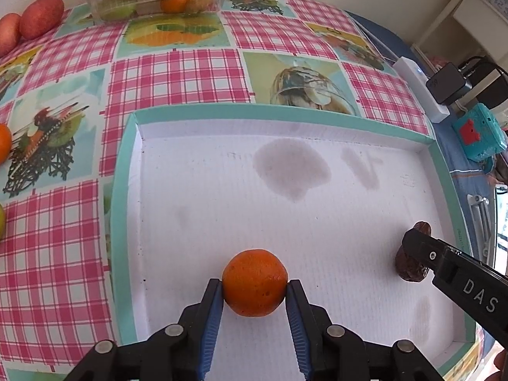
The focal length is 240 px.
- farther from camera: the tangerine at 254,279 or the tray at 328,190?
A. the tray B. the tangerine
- A
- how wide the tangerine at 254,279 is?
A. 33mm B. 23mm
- A
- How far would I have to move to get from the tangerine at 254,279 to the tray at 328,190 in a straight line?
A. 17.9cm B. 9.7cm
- B
